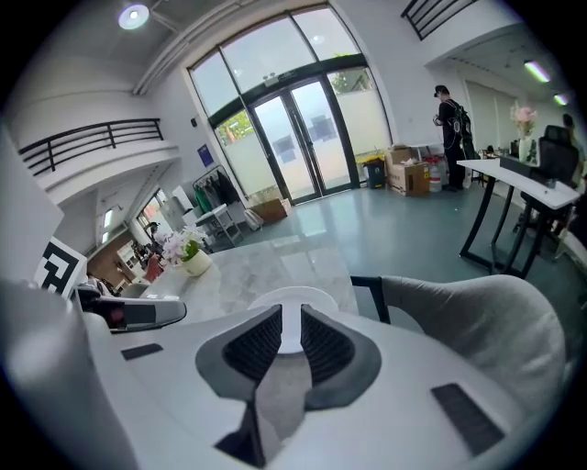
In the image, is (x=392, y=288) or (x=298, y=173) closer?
(x=392, y=288)

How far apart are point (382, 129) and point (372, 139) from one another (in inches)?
11.04

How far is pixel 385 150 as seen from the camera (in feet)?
7.290

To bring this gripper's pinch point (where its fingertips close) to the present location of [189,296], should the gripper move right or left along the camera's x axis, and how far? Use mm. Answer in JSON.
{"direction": "left", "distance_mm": 346}

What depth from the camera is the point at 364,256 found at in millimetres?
1250

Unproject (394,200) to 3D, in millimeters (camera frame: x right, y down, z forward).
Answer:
(1575, -590, 1809)

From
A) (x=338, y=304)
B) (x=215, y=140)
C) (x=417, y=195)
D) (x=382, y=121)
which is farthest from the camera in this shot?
(x=215, y=140)

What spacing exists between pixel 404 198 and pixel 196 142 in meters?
4.087

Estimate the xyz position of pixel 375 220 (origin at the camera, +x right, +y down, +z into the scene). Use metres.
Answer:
(1.066, -0.232, 1.615)

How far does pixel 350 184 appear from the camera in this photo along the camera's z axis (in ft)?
8.931

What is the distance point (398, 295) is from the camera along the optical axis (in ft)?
0.960

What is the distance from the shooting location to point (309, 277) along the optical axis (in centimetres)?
29.7

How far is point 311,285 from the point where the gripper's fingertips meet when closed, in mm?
181

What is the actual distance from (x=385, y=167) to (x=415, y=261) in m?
2.050

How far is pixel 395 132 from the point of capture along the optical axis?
183.9cm

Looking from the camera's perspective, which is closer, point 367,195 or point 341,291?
point 341,291

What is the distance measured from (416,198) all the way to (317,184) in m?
1.874

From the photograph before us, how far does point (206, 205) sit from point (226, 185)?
0.644m

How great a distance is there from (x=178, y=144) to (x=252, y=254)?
149.99 inches

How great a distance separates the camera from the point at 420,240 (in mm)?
1080

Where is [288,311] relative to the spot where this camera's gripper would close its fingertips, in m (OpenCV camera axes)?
(-0.001, 0.083, 0.135)

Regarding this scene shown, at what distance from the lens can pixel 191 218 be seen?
9.396 feet

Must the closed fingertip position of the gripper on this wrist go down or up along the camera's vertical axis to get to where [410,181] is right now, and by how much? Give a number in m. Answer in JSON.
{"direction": "up", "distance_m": 0.928}

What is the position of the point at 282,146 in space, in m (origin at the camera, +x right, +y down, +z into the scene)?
(-0.213, -1.884, 2.513)

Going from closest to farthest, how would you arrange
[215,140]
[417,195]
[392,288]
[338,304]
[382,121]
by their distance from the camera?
1. [338,304]
2. [392,288]
3. [417,195]
4. [382,121]
5. [215,140]

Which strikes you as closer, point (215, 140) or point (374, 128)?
point (374, 128)

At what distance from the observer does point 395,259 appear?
1.066m
